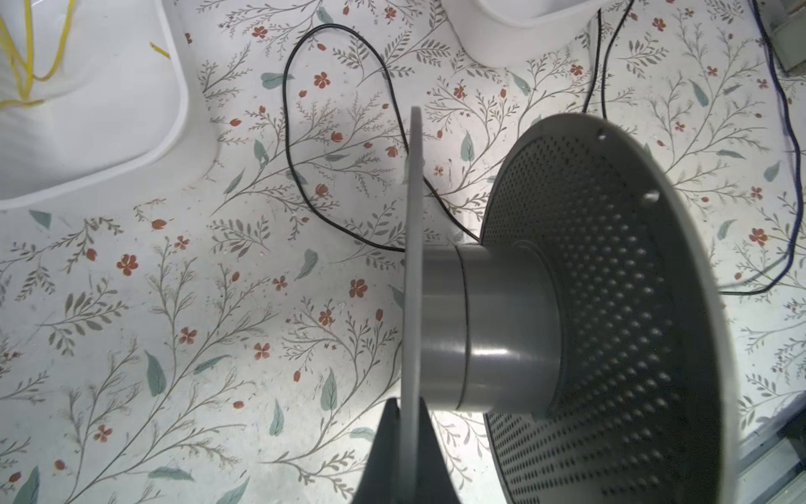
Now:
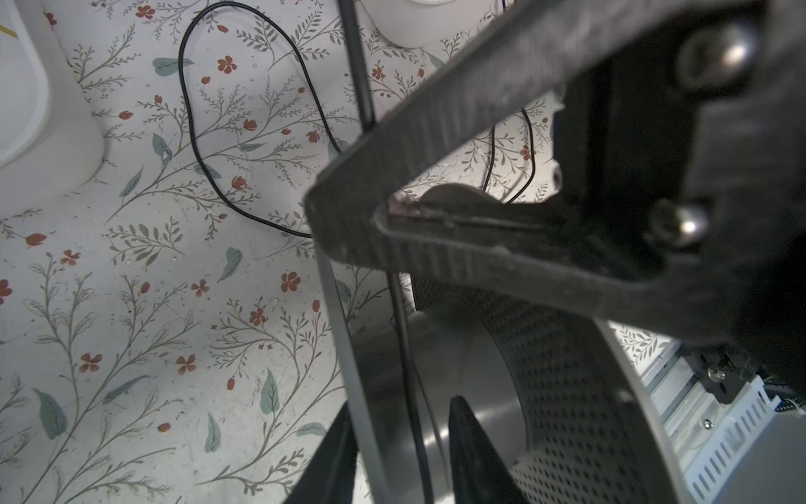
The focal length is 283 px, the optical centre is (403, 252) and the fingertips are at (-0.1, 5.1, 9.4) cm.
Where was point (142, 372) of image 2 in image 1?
[225, 352]
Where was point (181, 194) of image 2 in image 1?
[273, 196]
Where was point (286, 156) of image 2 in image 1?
[366, 168]
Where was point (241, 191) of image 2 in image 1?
[323, 198]
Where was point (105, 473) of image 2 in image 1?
[189, 435]
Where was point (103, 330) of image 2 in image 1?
[200, 309]
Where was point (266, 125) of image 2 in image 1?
[350, 138]
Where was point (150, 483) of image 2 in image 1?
[222, 452]
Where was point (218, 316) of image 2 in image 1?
[292, 312]
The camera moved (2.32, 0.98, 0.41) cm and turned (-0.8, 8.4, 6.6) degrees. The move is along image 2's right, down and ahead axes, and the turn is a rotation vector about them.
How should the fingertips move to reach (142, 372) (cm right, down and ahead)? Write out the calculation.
In image 1: (225, 352)
Lens distortion: small
With the camera's turn undone = (225, 352) rotated by (0.8, -8.4, -6.6) degrees = (177, 383)
Disparity in x = 177 - 142 = 35 px
Pixels from centre = 177 - 403 = -226 px
Depth = (focal length * move right - pixels from centre * move ahead) / disparity = (283 * 2.32 - (-226) * 0.41) / 35 = (656.56 - (-92.66)) / 35 = 749.22 / 35 = 21.4 cm
Right of the camera ≈ -19.8 cm
Down from the camera ≈ 8.5 cm
From the fingertips = (right, down, depth) - fingertips = (-19.8, 8.5, 21.4) - (-0.1, 5.1, 9.4) = (-19.7, 3.4, 12.0) cm
Would closing now pinch that exact spot? no
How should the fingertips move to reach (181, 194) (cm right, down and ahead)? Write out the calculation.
In image 1: (273, 196)
Lens distortion: small
With the camera's turn undone = (273, 196) rotated by (0.8, -8.4, -6.6) degrees = (212, 206)
Disparity in x = 212 - 181 = 31 px
Pixels from centre = 212 - 403 = -191 px
Depth = (focal length * move right - pixels from centre * move ahead) / disparity = (283 * 2.32 - (-191) * 0.41) / 31 = (656.56 - (-78.31)) / 31 = 734.87 / 31 = 23.7 cm
Right of the camera ≈ -18.6 cm
Down from the camera ≈ -4.6 cm
From the fingertips = (right, down, depth) - fingertips = (-18.6, -4.6, 23.7) - (-0.1, 5.1, 9.4) = (-18.5, -9.7, 14.3) cm
Would closing now pinch that exact spot? no
